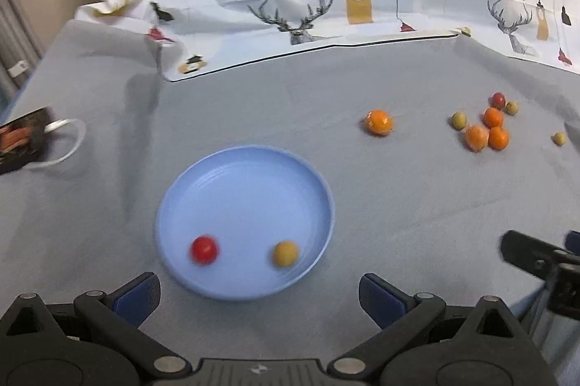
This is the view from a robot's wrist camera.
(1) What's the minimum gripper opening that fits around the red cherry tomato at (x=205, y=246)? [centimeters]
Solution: 3.0 cm
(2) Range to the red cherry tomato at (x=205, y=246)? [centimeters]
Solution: 31.9 cm
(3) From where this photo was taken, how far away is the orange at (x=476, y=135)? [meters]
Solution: 0.369 m
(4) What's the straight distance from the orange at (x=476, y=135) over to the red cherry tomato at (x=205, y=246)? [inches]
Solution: 16.3 in
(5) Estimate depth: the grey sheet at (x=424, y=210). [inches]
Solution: 13.6 in
